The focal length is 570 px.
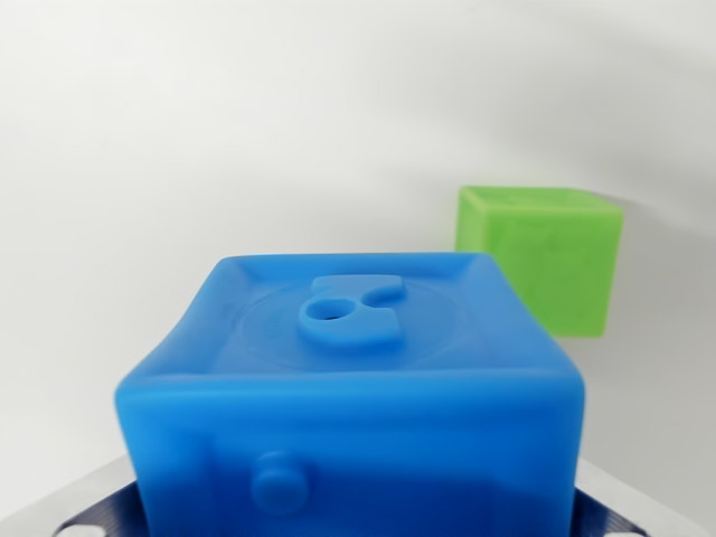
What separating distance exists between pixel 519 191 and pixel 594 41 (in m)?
0.070

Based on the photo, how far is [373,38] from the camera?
0.801 feet

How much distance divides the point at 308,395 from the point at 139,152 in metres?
0.220

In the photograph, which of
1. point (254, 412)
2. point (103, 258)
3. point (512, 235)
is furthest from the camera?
point (103, 258)

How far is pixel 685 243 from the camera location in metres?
0.270

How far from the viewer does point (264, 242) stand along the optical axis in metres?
0.269

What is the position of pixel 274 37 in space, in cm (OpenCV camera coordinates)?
(-3.9, -10.0, 24.4)

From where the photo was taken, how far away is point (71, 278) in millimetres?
273

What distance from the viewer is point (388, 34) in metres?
0.244

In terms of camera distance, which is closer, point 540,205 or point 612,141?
point 540,205

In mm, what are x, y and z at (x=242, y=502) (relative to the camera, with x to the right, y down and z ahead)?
(-17, 31, 77)

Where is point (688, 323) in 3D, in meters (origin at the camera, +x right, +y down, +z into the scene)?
(0.158, 0.026, 0.281)

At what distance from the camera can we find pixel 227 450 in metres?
0.073

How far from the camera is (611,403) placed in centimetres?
29.3

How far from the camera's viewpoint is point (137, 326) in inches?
11.03

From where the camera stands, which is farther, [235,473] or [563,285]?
[563,285]

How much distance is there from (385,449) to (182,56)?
0.222m

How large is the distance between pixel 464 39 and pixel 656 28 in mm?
82

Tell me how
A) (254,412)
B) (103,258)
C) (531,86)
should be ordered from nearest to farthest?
(254,412)
(531,86)
(103,258)

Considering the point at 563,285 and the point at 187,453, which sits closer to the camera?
the point at 187,453

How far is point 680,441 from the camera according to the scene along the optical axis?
29.9cm

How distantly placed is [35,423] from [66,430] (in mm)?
16

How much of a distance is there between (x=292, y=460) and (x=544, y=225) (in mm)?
167
